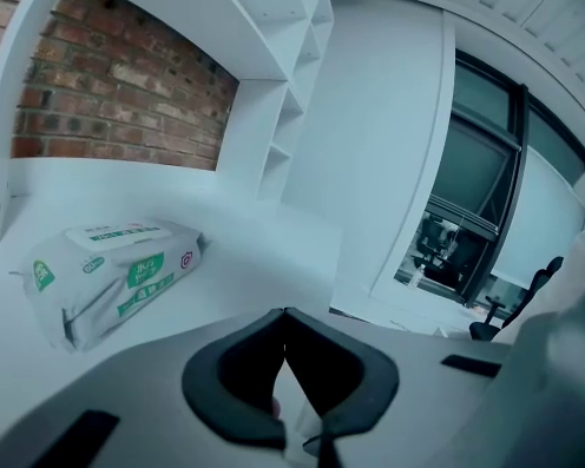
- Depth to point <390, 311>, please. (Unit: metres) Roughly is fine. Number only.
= 1.17
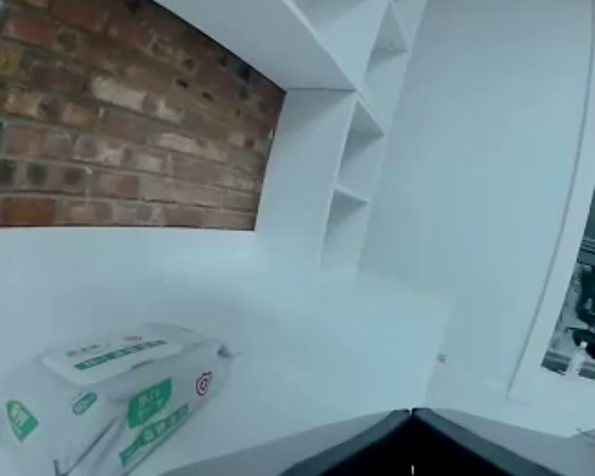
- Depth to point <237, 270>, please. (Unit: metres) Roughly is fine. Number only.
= 0.67
